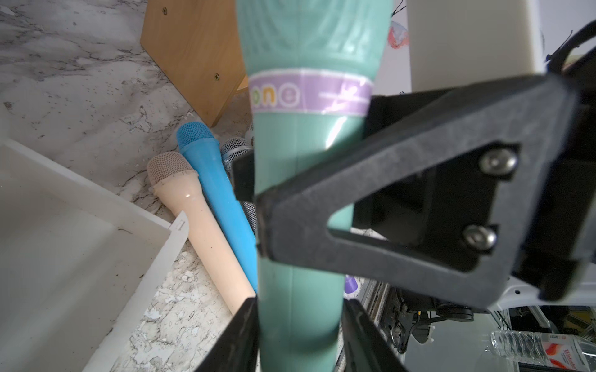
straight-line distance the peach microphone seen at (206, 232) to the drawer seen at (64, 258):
0.118 m.
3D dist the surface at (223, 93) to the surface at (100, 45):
0.179 m.
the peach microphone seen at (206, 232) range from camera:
0.227 m.
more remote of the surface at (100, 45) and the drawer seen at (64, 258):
The surface at (100, 45).
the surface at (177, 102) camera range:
0.306 m.
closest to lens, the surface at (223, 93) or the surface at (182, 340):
The surface at (182, 340).
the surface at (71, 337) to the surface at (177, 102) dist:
0.271 m.
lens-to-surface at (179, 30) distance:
0.239 m.
